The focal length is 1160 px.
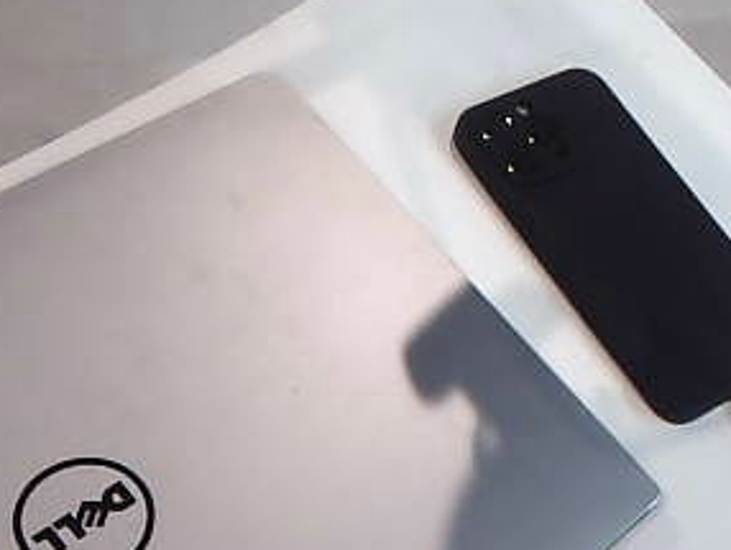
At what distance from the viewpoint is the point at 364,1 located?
20.84 inches

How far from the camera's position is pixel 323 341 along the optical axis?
1.352ft

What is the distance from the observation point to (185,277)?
1.365 feet

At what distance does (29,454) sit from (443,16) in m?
0.274

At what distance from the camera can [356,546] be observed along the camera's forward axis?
37.4 cm

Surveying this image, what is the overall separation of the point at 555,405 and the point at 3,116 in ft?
3.261

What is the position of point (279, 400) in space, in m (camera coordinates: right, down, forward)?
(-0.029, 0.043, 0.397)

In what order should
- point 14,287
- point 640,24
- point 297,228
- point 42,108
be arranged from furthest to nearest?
point 42,108
point 640,24
point 297,228
point 14,287

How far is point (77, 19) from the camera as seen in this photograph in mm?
1368

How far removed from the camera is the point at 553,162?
488mm

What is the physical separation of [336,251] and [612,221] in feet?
0.399

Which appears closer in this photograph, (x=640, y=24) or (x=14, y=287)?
(x=14, y=287)

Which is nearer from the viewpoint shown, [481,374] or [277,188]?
[481,374]

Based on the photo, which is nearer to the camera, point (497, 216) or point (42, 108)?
point (497, 216)

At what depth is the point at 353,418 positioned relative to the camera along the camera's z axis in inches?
15.67

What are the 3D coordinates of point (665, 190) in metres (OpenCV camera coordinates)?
(0.129, -0.037, 0.493)

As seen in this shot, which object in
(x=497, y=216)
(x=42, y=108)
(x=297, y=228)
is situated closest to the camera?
(x=297, y=228)

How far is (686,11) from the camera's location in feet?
5.176

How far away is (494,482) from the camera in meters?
0.395

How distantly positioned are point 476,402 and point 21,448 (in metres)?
0.150

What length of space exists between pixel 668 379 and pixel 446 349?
94 millimetres

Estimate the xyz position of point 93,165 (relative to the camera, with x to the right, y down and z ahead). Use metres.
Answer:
(-0.095, -0.038, 0.434)
